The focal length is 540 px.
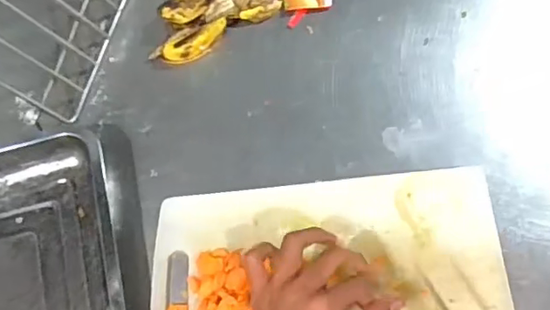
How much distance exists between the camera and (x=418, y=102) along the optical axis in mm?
589

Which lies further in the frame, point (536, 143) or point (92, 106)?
point (92, 106)

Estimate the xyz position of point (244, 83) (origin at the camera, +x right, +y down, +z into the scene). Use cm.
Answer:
(-3.2, -8.0, 61.9)

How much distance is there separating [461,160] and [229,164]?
24.7cm

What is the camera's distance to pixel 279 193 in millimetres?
556

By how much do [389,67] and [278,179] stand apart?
0.179 m

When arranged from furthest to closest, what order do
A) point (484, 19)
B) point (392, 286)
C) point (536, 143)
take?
point (484, 19) > point (536, 143) > point (392, 286)

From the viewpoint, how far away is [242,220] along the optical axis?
546 mm

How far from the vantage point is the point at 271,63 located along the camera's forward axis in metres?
0.624

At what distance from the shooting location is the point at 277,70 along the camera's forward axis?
0.622 meters

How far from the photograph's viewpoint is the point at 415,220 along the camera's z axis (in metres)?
0.523

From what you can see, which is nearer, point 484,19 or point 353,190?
point 353,190

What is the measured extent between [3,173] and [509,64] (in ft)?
1.847

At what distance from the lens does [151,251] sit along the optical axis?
55.0 centimetres

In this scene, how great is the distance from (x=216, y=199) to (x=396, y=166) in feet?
0.630

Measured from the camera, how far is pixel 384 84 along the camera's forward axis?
1.975 feet

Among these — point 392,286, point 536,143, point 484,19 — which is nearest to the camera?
point 392,286

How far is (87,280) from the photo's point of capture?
0.544m

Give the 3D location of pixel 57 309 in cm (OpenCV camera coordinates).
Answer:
(-21.3, 15.3, 54.1)

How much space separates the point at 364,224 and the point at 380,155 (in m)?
0.085

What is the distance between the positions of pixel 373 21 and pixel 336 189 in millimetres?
212

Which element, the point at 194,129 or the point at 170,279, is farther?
the point at 194,129

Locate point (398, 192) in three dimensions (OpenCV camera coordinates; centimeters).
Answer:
(12.7, 3.8, 54.2)
